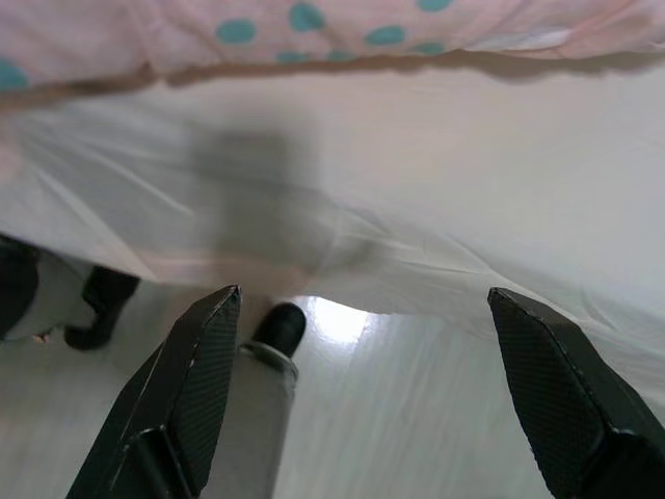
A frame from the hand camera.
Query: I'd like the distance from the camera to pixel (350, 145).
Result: About 22 centimeters from the camera.
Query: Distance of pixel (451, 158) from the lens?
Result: 23 centimeters, roughly.
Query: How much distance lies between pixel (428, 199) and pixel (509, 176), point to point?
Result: Roughly 5 centimeters in a straight line.
